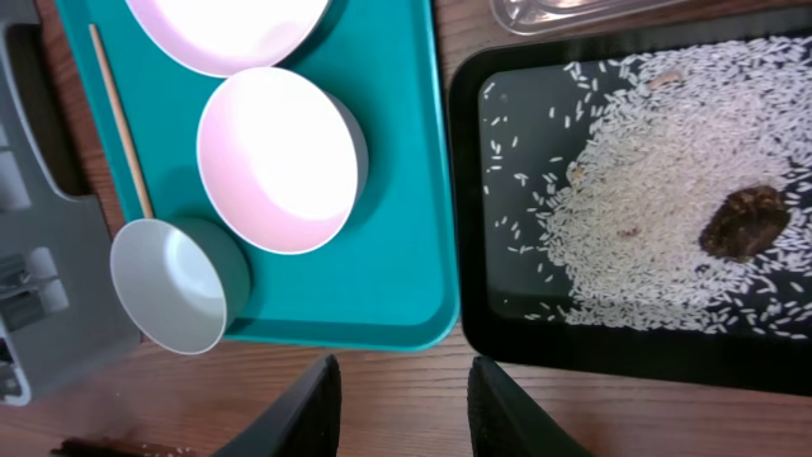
Q: Figure out whether the white bowl at (x=283, y=163) lies left or right of the hand.
A: Left.
Q: How far laterally do the gripper fingers have to travel to be aligned with the black tray at (x=733, y=361)?
A: Right 0.19 m.
Q: Depth to the black tray at (x=733, y=361), please.
A: 0.24 m.
